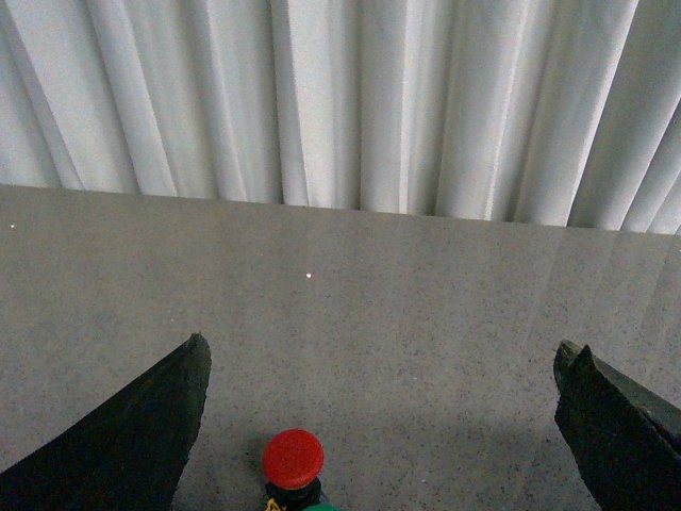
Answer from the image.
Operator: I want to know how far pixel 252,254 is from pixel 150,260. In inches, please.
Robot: I'd say 5.6 inches.
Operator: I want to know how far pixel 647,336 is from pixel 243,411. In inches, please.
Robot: I'd say 16.9 inches.
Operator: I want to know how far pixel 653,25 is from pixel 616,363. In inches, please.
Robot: I'd say 16.1 inches.
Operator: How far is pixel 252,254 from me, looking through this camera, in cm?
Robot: The depth is 60.5 centimeters.
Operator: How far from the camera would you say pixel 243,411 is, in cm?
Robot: That's 37.4 centimeters.
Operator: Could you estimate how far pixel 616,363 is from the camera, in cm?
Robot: It's roughly 42.1 centimeters from the lens.
